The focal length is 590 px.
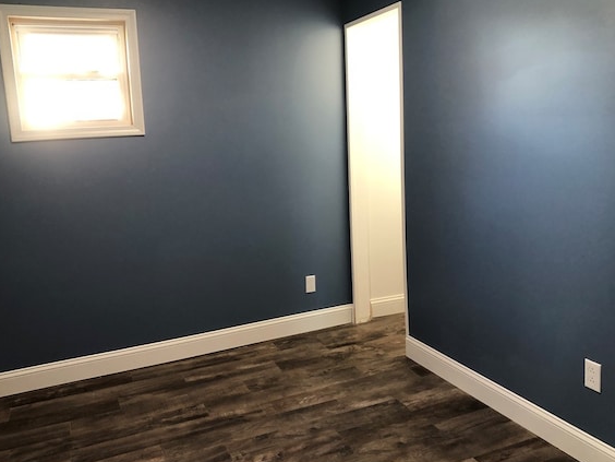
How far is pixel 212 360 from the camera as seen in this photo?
3671 millimetres

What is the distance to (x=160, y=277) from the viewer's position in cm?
360

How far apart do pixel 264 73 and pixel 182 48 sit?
1.75 ft

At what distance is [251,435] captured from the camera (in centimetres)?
279

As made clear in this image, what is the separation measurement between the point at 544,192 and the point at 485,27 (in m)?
0.82

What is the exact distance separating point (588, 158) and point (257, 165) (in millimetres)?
2054

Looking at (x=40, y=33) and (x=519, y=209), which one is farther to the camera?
(x=40, y=33)

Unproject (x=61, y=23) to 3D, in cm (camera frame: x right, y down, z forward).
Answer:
(-135, -113, 319)

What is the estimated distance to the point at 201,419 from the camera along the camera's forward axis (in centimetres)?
295

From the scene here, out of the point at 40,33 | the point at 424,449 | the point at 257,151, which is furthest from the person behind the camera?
the point at 257,151

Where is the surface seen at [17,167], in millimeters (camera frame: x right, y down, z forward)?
(-1562, -341, 3155)

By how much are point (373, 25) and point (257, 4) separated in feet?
2.67

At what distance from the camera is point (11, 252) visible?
321cm

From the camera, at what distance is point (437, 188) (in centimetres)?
317

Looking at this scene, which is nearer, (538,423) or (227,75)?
(538,423)

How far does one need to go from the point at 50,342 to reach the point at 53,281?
0.36 meters

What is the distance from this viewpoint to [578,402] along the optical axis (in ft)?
8.11

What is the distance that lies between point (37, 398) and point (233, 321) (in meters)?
1.22

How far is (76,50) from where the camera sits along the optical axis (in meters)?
3.30

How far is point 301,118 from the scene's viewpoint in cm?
386

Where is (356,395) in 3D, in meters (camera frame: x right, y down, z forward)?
(0.26, 0.87, 3.14)

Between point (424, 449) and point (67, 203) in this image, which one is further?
point (67, 203)

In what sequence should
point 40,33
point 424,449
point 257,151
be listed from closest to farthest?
1. point 424,449
2. point 40,33
3. point 257,151
